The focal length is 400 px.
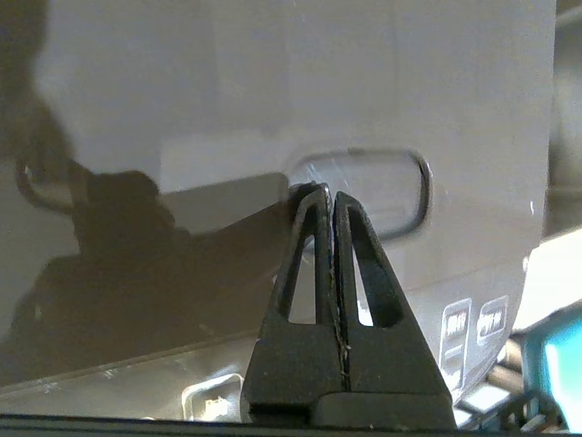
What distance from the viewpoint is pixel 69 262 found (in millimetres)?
100

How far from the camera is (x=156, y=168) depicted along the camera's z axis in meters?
0.103

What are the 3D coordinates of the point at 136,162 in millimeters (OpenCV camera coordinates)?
(-39, -14, 100)

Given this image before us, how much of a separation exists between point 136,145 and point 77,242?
29 millimetres

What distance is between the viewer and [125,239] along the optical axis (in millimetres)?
102

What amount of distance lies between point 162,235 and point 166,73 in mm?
43

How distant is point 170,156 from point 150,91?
17 mm

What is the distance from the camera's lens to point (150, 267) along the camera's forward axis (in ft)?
0.354

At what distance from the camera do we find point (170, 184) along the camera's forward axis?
10.5 cm

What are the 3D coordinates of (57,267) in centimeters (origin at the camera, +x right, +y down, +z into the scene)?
(-6.0, 1.3, 10.1)

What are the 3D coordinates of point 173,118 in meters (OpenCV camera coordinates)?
(-0.031, -0.027, 0.105)

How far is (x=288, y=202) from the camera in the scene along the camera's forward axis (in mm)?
126

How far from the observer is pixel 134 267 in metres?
0.106

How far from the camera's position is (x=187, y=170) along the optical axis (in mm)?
109

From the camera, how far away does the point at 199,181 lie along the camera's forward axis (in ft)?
0.363
